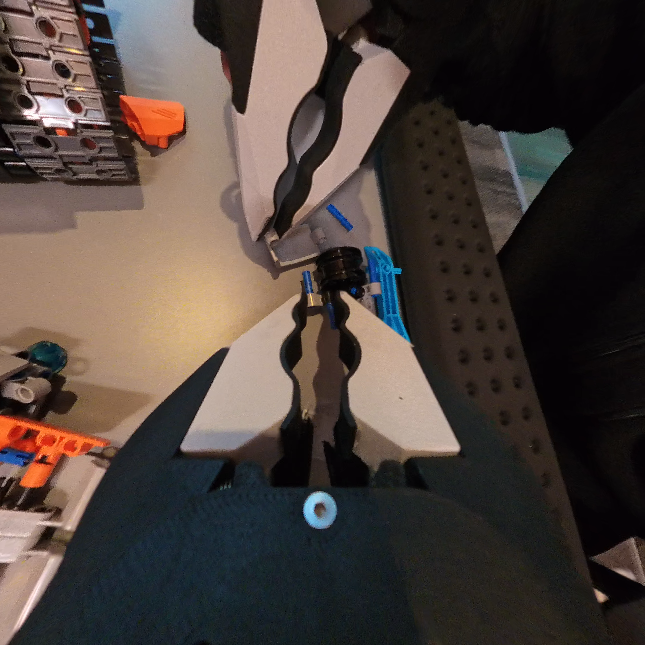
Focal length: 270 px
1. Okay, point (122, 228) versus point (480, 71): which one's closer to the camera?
Point (122, 228) is the nearer one.
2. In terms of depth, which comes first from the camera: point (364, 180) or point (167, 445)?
Point (167, 445) is closer.
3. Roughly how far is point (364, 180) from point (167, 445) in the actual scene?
approx 22.8 cm
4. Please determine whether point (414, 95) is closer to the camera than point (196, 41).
yes
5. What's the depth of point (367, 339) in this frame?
It's roughly 9.8 cm from the lens.
